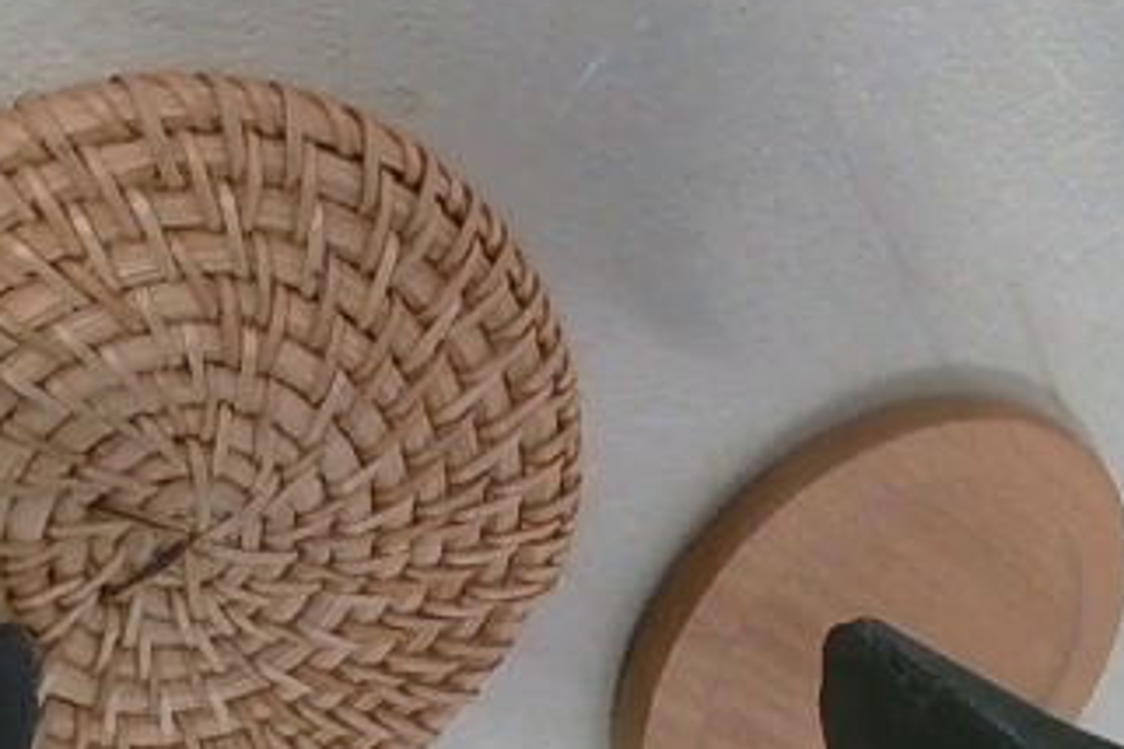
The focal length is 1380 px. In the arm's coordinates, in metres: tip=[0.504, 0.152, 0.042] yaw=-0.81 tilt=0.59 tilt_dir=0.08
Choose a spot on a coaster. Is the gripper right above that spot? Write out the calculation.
Coaster: at (950, 519)
Going straight down, the gripper lands at: (369, 578)
Gap right in the image ≈ 0.090 m
Gap up in the image ≈ -0.010 m, after correcting for the viewing angle (in raw pixels, the point is above the landing spot)
Image right, in the arm's axes = (cos(yaw), sin(yaw)) = (cos(-0.81), sin(-0.81)) = (0.689, -0.724)
Image up, in the arm's axes = (-sin(yaw), cos(yaw)) = (0.724, 0.689)
Move = gap right · image right + gap up · image up = 0.090 · (0.689, -0.724) + (-0.010) · (0.724, 0.689) = (0.055, -0.072) m
New position = tip + move = (0.504, 0.152) + (0.055, -0.072) = (0.559, 0.080) m
Length of the move = √(0.055² + (-0.072)²) = 0.091 m
Lined up (within 0.02 m)? 0.091 ≥ 0.02, so no
